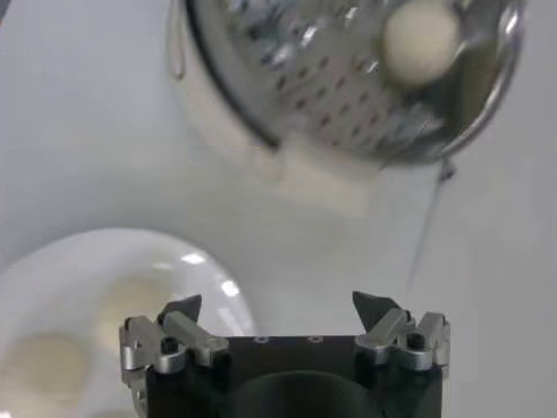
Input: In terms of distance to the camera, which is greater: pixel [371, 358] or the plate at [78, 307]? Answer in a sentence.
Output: Between pixel [371, 358] and the plate at [78, 307], the object deeper in the scene is the plate at [78, 307].
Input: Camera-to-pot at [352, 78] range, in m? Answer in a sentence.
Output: In camera coordinates, the pot at [352, 78] has a depth of 0.354m.
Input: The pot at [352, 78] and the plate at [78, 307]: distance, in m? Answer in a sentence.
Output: distance from the pot at [352, 78] to the plate at [78, 307] is roughly 0.356m
